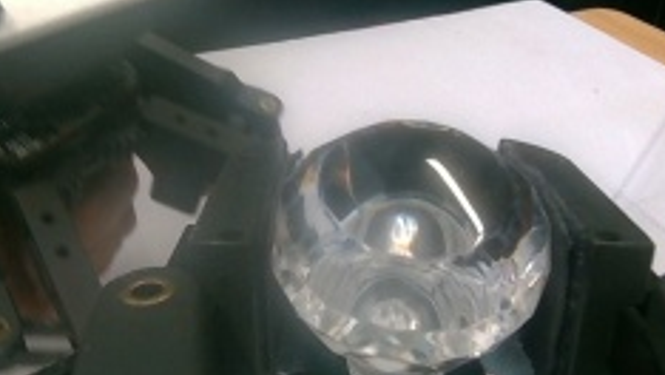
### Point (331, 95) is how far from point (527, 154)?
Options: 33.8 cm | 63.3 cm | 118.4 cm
33.8 cm

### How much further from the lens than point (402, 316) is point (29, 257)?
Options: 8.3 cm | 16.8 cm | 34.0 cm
8.3 cm

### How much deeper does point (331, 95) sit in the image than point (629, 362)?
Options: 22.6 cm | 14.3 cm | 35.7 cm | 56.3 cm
35.7 cm

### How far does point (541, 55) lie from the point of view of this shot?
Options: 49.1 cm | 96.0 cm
49.1 cm

